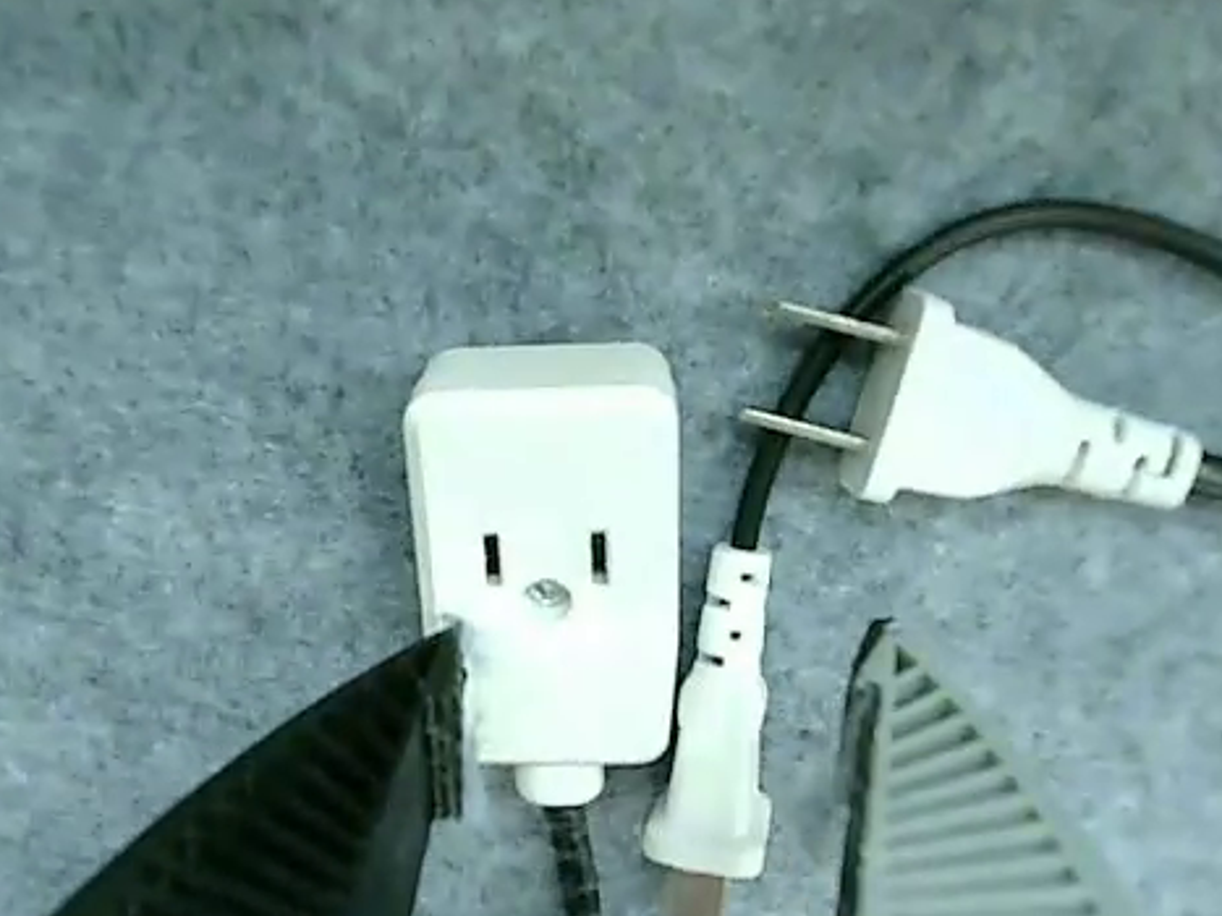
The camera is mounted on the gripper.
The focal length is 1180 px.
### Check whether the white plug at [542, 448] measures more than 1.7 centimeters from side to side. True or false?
true

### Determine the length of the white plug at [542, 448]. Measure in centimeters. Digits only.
6.2

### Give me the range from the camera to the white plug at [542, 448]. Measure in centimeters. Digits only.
13.6

